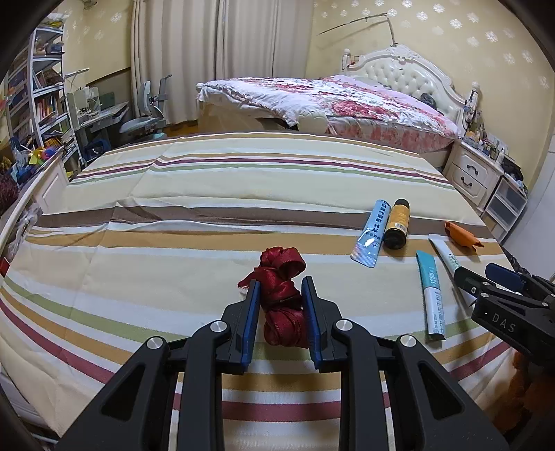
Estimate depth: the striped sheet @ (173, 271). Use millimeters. Relative to the camera, the striped sheet @ (173, 271) sits at a depth of 157 mm.
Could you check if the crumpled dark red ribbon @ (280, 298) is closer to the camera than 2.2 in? nope
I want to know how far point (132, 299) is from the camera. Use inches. Point (132, 299) is at a depth of 5.2 in.
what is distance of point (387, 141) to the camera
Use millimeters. The camera is separated from point (387, 141) by 843 mm.
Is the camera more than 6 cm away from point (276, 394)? yep
